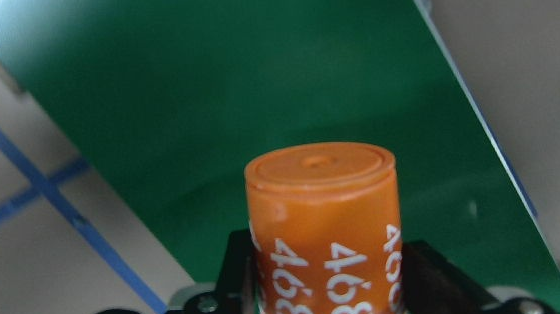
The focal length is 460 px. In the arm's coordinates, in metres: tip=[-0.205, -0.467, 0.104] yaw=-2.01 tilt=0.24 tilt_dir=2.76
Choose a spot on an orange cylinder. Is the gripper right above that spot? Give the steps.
Orange cylinder: pixel (323, 198)
Where the gripper would land: (320, 188)
Offset right in the image ~ -0.004 m
Offset up in the image ~ 0.041 m, ignoring height (the point only appears below the landing spot because of the viewpoint)
Image right, in the arm's axes = (cos(yaw), sin(yaw)) = (cos(-2.01), sin(-2.01)) = (-0.425, -0.905)
Image up, in the arm's axes = (-sin(yaw), cos(yaw)) = (0.905, -0.425)
Move = offset right * image right + offset up * image up = -0.004 * (-0.425, -0.905) + 0.041 * (0.905, -0.425) = (0.039, -0.014) m
Target = tip + move = (-0.205, -0.467) + (0.039, -0.014) = (-0.166, -0.481) m
Distance to move = sqrt(0.039**2 + (-0.014)**2) = 0.041 m
Lined up (within 0.02 m)? 0.041 >= 0.02, so no
